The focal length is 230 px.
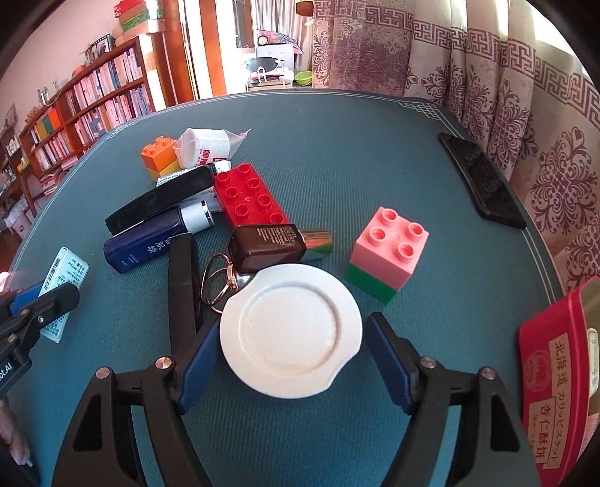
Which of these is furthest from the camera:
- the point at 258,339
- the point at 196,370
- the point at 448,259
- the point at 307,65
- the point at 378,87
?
the point at 307,65

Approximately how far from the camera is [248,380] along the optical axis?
0.087 meters

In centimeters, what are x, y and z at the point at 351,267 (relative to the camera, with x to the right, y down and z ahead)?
(3.1, 0.6, 12.7)

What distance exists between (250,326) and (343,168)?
169 millimetres

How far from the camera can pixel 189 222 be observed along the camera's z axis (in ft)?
0.475

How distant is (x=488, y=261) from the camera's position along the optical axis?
0.464 ft

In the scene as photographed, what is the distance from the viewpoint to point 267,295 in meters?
0.111

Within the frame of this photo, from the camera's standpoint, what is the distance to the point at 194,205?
0.483 ft

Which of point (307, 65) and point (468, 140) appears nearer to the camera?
point (468, 140)

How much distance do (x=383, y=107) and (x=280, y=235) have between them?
0.343 m

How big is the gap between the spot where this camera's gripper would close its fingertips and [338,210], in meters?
0.091

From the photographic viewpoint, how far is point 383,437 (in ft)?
0.281

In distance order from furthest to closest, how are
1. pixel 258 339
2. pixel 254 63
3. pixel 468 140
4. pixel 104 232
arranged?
pixel 254 63 → pixel 468 140 → pixel 104 232 → pixel 258 339

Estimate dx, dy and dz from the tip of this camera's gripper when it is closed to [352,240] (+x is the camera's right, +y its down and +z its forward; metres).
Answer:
(0.038, -0.048, 0.028)

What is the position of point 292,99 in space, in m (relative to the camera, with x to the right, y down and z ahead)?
(-0.006, -0.268, 0.327)

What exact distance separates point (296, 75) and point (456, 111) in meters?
4.125

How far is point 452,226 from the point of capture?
0.163m

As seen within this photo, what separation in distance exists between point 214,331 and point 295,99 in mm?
381

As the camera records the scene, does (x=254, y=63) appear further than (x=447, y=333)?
Yes

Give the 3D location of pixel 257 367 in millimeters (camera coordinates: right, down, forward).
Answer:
(-17, 48, 90)

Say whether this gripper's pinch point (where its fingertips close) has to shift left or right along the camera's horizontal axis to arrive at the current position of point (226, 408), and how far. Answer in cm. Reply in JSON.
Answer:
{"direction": "left", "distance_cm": 3.8}

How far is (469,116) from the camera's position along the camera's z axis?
252 millimetres

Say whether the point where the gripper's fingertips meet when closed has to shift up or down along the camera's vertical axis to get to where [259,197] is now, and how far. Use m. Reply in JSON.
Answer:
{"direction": "up", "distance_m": 0.074}

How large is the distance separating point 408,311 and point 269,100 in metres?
0.381

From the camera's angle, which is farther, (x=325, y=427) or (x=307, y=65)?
(x=307, y=65)

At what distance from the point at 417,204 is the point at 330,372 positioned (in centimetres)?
15.8

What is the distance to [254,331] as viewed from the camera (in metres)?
0.101
